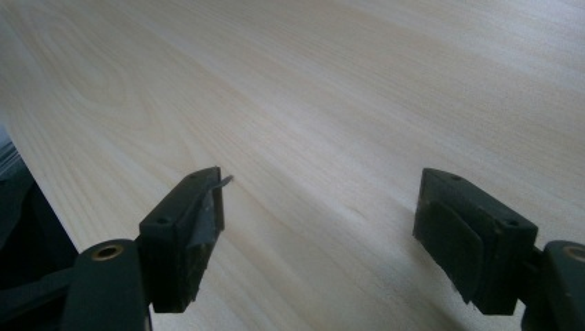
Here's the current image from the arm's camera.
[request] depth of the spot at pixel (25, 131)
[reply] 8 in.
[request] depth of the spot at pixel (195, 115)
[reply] 6 in.
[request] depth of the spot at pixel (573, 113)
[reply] 5 in.
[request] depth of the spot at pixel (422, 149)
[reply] 5 in.
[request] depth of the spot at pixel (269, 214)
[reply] 5 in.
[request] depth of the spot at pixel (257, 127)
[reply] 6 in.
